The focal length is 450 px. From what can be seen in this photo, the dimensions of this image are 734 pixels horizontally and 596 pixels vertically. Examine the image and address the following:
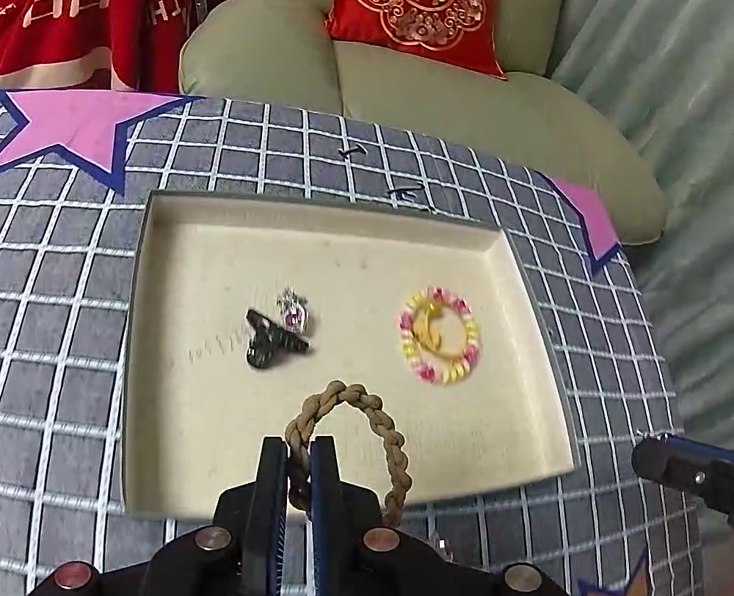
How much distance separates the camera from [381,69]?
772 millimetres

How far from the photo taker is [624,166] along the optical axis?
0.82m

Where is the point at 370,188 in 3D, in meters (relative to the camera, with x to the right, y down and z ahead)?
(0.004, -0.098, 0.398)

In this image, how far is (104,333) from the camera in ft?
0.81

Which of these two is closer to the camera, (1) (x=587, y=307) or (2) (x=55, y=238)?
(2) (x=55, y=238)

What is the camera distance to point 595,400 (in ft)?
1.20

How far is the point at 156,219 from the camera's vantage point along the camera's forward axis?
11.45 inches

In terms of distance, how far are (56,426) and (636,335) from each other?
53.3cm

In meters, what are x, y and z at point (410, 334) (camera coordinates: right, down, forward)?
(0.031, 0.025, 0.315)

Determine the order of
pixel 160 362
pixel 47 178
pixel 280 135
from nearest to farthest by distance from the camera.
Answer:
1. pixel 160 362
2. pixel 47 178
3. pixel 280 135

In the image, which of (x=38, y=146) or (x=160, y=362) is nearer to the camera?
(x=160, y=362)

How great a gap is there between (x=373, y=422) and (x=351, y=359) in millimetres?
148

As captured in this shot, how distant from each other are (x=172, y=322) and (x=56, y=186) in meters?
0.16

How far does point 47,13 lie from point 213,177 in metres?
0.61

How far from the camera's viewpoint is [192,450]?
22.8 centimetres

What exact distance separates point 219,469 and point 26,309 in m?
0.17

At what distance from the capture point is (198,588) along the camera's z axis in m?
0.06

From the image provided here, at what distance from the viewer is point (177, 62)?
671mm

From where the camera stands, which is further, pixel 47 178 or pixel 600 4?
pixel 600 4

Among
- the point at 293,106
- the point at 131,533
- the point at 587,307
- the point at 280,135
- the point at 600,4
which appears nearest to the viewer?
the point at 131,533

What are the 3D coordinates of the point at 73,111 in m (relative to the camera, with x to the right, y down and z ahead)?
(-0.270, -0.186, 0.339)

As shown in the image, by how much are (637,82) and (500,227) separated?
0.94m

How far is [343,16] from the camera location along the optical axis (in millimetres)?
806
